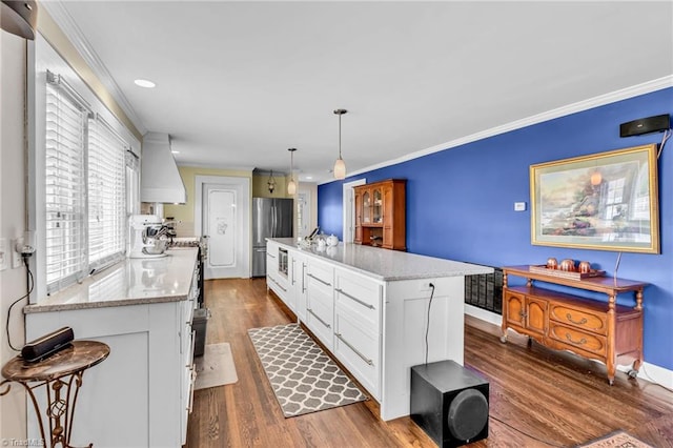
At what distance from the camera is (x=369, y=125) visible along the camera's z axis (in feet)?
12.9

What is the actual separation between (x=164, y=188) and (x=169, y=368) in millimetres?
2796

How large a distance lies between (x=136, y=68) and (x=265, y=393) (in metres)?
2.54

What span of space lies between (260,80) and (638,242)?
10.8ft

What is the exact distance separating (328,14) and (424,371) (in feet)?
7.03

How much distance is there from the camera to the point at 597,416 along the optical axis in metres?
2.22

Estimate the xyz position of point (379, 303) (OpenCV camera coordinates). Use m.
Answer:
(0.27, 0.51, 2.18)

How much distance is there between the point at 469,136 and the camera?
4.42m

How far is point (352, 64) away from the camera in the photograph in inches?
93.1

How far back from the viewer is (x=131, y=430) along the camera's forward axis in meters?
1.62

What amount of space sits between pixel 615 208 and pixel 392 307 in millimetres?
2265

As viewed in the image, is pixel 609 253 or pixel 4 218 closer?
pixel 4 218

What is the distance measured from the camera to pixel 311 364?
2984 mm

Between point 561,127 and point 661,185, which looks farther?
point 561,127

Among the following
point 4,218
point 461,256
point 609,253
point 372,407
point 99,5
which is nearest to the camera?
point 4,218

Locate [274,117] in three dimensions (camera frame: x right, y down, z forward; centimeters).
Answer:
(-65, -113, 360)

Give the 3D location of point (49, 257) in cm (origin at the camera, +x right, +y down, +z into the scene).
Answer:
(-144, 17, 171)

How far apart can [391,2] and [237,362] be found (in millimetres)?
2917

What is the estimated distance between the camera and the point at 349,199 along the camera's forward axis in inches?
322

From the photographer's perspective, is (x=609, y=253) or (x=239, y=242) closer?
(x=609, y=253)

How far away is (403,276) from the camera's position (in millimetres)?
2119

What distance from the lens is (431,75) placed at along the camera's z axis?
254 cm

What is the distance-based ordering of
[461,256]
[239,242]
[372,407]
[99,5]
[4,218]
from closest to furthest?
1. [4,218]
2. [99,5]
3. [372,407]
4. [461,256]
5. [239,242]
